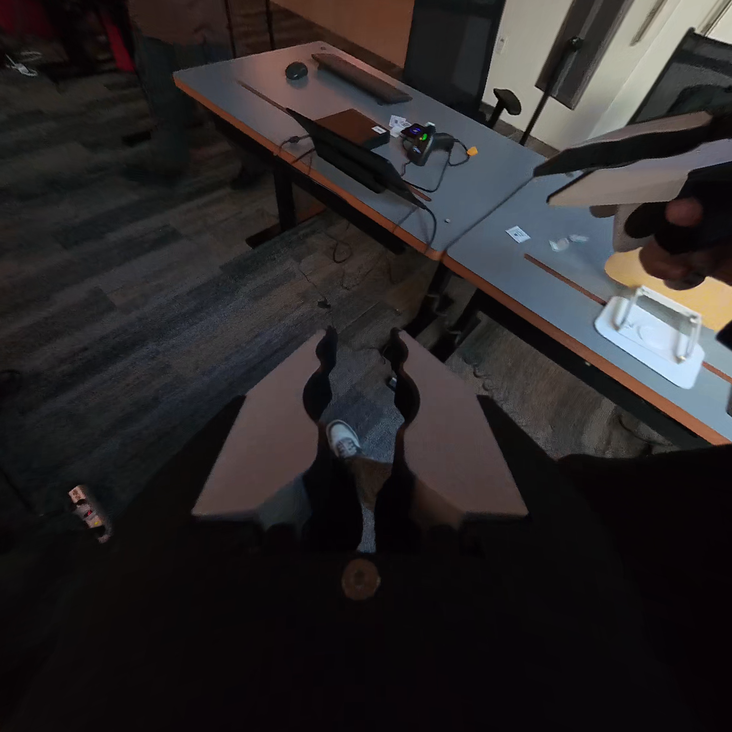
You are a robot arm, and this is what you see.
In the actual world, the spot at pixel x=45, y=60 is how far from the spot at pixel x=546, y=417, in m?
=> 4.506 meters
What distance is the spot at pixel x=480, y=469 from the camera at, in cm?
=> 7.3 centimeters
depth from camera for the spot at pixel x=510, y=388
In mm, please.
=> 1527 millimeters
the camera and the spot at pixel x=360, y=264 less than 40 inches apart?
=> no
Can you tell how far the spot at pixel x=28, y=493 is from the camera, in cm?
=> 106.7 centimeters
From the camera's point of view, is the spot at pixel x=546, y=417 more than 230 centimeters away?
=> no
